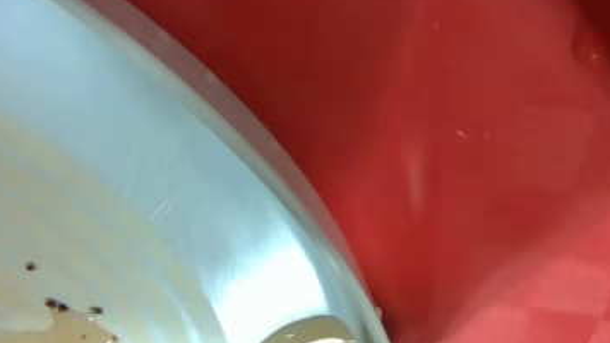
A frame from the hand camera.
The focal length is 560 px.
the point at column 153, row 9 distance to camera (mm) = 76
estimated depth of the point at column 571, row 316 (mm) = 91
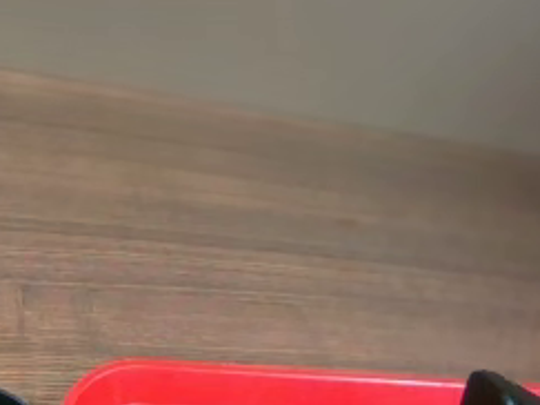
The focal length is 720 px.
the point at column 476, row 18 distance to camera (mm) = 735
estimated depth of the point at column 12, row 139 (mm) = 489
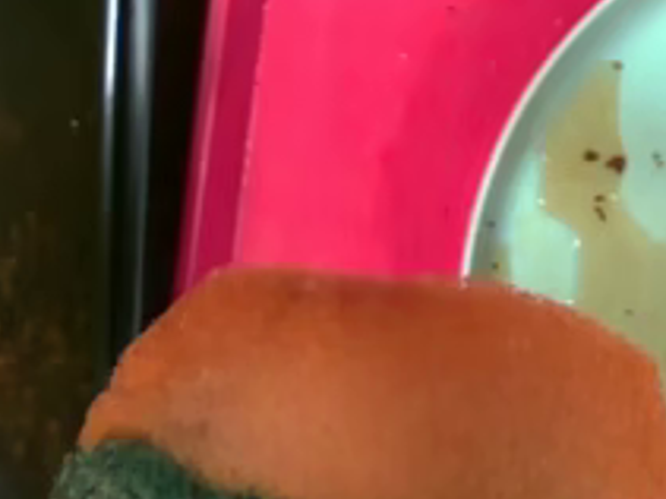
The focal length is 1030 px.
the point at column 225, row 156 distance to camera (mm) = 244
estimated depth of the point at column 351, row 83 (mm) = 251
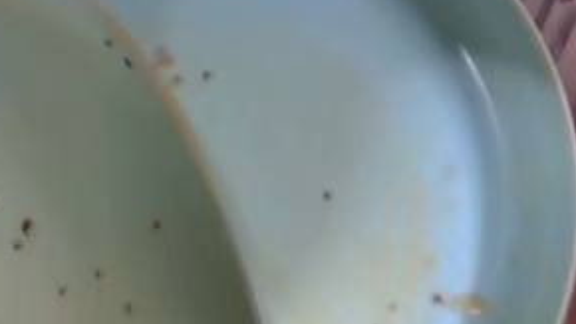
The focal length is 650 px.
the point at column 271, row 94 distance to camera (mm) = 169
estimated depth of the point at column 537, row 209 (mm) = 183
